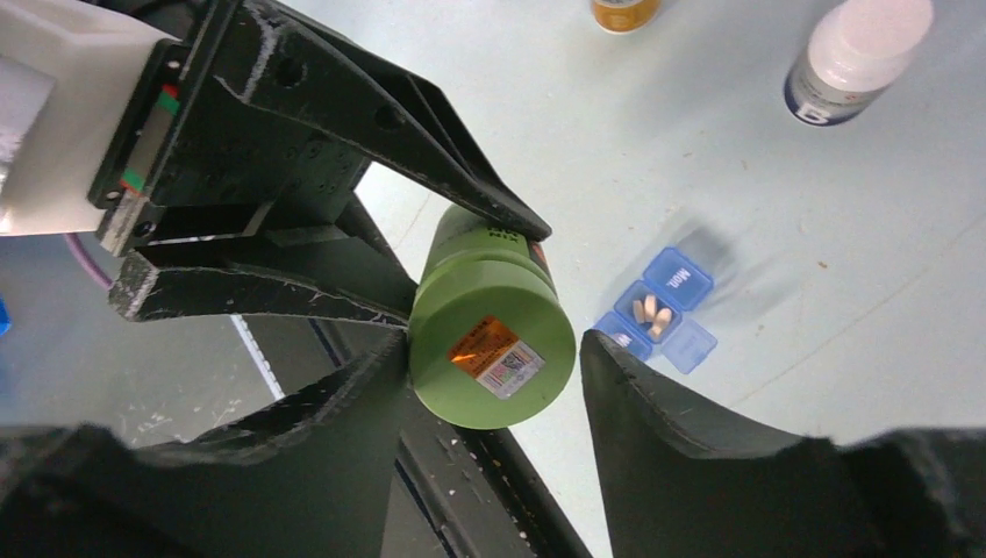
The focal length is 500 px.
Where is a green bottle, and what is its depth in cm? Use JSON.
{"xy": [491, 328], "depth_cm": 14.0}
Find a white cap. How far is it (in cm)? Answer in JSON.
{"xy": [871, 31], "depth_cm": 24.0}
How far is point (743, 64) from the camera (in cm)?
33.6
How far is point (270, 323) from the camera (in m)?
0.44
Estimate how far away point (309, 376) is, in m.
0.42
